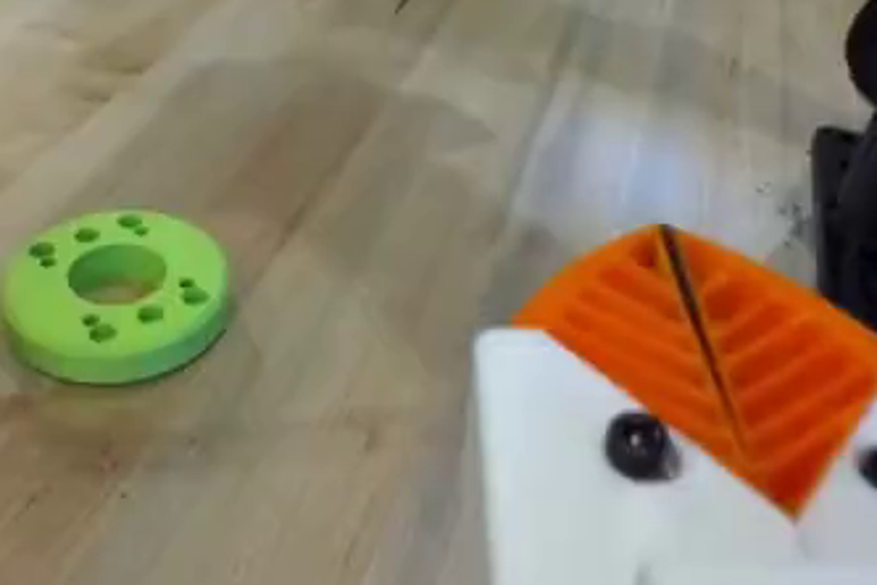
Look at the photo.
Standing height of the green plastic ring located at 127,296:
0.021 m
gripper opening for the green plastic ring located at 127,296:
0.086 m
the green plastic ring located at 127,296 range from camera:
0.398 m
